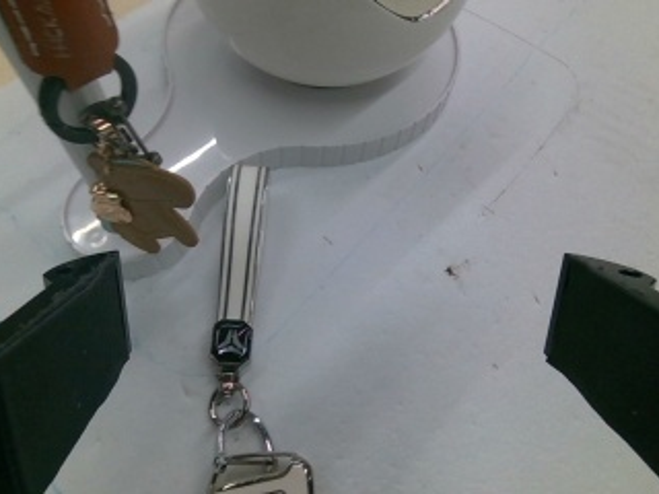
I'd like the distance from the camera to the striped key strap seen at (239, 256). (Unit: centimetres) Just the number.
18.8
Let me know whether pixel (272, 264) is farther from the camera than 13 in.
no
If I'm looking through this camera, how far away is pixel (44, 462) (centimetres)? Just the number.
6.2
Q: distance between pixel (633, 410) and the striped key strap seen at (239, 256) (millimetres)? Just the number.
143
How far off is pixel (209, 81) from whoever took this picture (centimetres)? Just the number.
23.0
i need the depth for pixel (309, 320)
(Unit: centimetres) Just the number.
19.0
